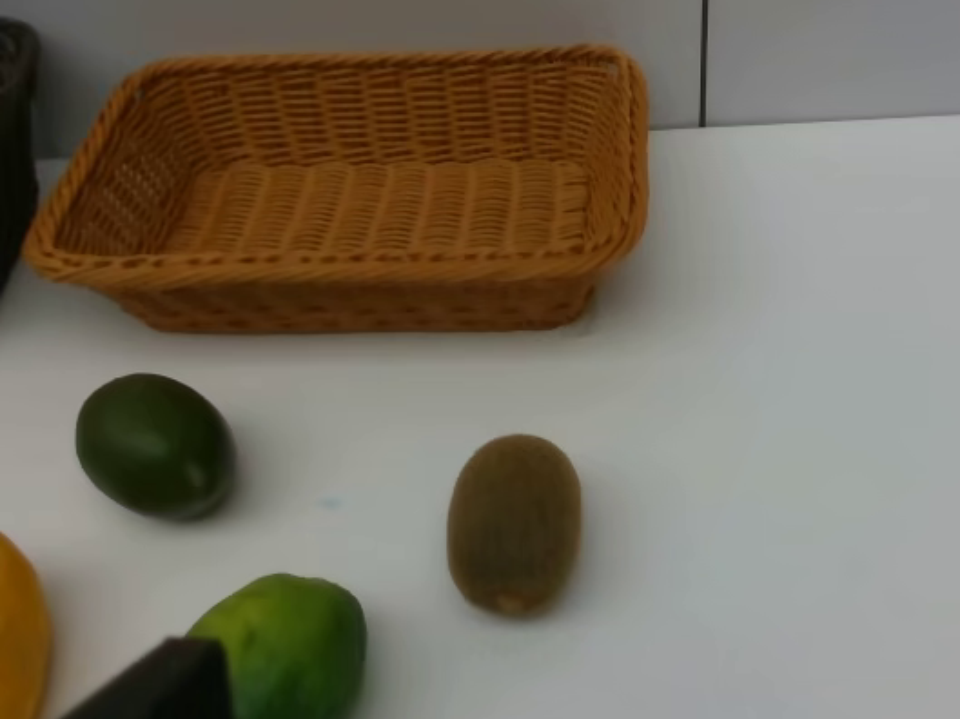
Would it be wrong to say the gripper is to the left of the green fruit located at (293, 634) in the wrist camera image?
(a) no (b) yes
(b)
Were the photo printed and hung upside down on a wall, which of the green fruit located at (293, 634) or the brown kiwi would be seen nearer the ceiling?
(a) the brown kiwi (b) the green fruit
(b)
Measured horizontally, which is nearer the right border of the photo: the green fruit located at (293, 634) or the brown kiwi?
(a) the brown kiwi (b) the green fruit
(a)
